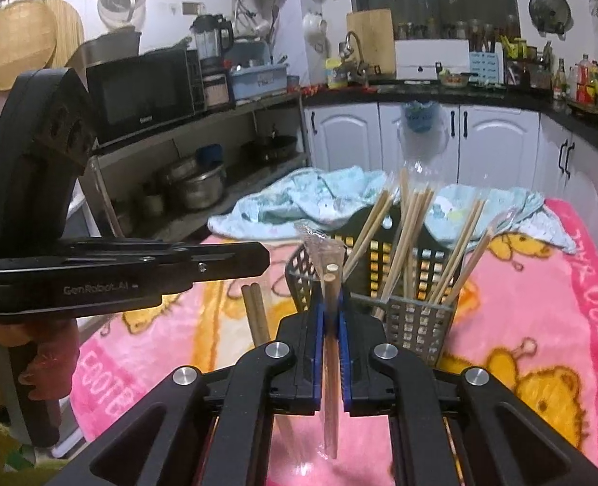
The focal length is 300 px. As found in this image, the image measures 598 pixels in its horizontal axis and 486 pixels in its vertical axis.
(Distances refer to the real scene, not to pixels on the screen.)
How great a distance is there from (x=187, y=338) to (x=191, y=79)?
3.004 ft

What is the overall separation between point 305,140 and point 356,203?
1.174 m

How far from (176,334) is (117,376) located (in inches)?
4.69

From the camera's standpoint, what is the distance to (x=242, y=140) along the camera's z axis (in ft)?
5.542

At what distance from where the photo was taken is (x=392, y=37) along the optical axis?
4.933 ft

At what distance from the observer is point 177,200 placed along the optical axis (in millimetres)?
1145

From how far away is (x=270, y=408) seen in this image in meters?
0.068

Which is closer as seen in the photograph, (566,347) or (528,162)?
(566,347)

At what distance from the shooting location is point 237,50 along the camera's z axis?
124.9 centimetres

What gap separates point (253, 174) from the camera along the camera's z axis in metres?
1.429

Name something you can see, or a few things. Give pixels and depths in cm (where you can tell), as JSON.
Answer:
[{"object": "green basket", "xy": [422, 327], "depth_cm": 25.7}, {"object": "wrapped chopsticks", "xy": [331, 336]}]

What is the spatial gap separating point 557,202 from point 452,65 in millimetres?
1393

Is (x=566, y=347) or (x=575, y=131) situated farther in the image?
(x=575, y=131)

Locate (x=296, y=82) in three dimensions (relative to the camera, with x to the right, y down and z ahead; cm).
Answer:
(-3.2, -93.9, 156.7)

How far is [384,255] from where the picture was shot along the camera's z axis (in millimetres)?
325

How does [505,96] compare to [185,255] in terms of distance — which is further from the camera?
[505,96]

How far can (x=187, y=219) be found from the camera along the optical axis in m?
1.115

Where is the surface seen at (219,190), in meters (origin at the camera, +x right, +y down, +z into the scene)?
(-0.326, -0.210, 1.170)
